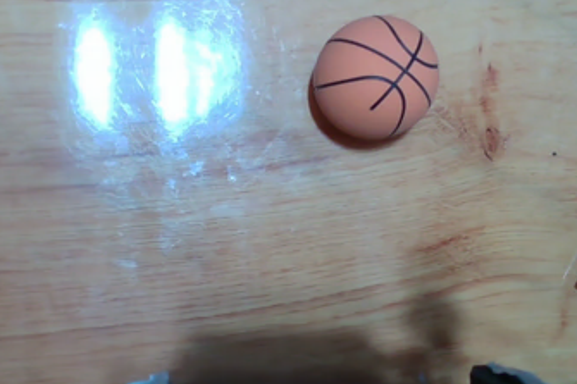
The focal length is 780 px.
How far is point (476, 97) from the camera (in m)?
0.423
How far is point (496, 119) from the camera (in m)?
0.423
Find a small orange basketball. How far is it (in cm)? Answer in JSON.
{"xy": [378, 76], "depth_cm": 36.5}
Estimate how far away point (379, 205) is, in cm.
42.5
